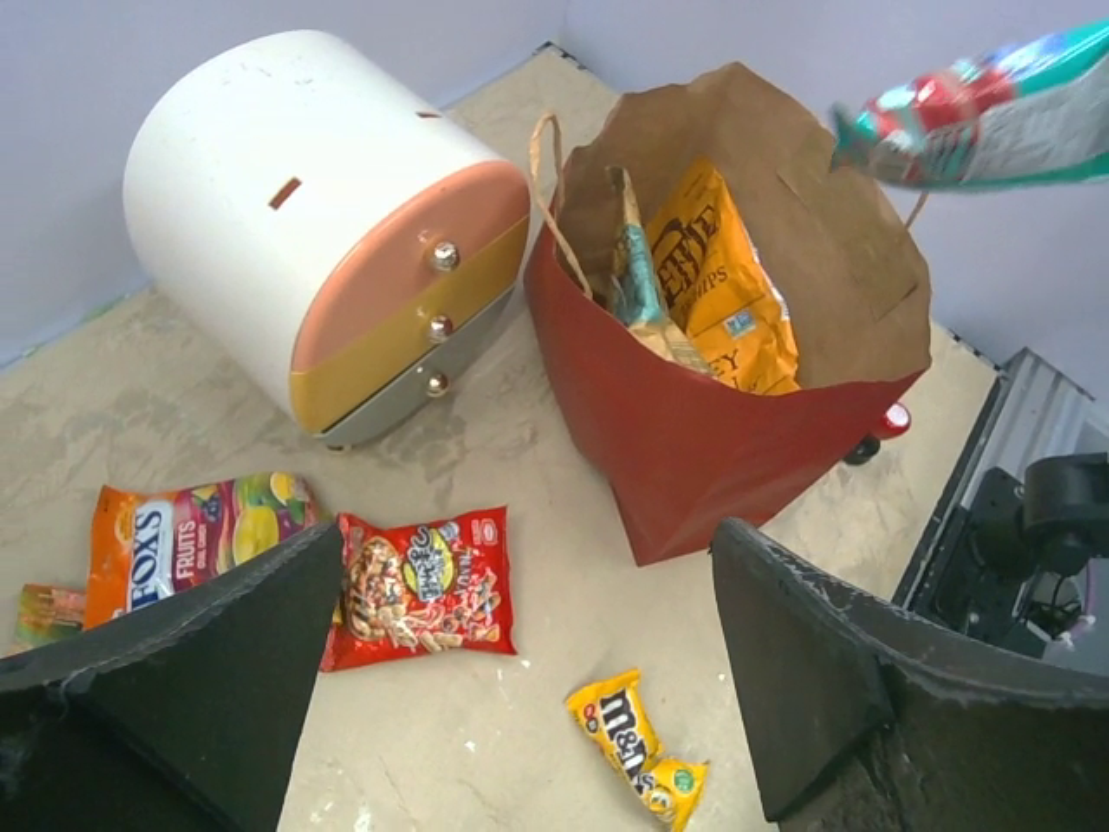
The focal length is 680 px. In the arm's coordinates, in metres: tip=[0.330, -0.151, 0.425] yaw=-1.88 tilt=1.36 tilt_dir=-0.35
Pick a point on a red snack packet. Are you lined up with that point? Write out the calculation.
Red snack packet: at (425, 588)
Spot straight below the gripper: (440, 730)
Gap right in the picture ≈ -0.021 m
Gap up in the picture ≈ 0.094 m
Picture right, in the arm's axes = (cos(yaw), sin(yaw)) = (cos(-1.88), sin(-1.88)) = (-0.304, -0.953)
Picture up, in the arm's axes = (-sin(yaw), cos(yaw)) = (0.953, -0.304)
Move = gap right · picture right + gap up · picture up = -0.021 · (-0.304, -0.953) + 0.094 · (0.953, -0.304) = (0.096, -0.009) m
Target = tip + move = (0.330, -0.151) + (0.096, -0.009) = (0.426, -0.160) m
Distance to move = √(0.096² + (-0.009)²) = 0.096 m
Lined up (within 0.02 m)? 0.096 ≥ 0.02, so no
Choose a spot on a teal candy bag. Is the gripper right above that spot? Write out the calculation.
Teal candy bag: at (1014, 117)
Spot straight below the gripper: (440, 730)
Gap right in the picture ≈ 0.176 m
Gap up in the picture ≈ 0.169 m
Picture right, in the arm's axes = (cos(yaw), sin(yaw)) = (cos(-1.88), sin(-1.88)) = (-0.304, -0.953)
Picture up, in the arm's axes = (-sin(yaw), cos(yaw)) = (0.953, -0.304)
Move = gap right · picture right + gap up · picture up = 0.176 · (-0.304, -0.953) + 0.169 · (0.953, -0.304) = (0.108, -0.219) m
Target = tip + move = (0.330, -0.151) + (0.108, -0.219) = (0.438, -0.370) m
Distance to move = √(0.108² + (-0.219)²) = 0.244 m
Lined up (within 0.02 m)? 0.244 ≥ 0.02, so no
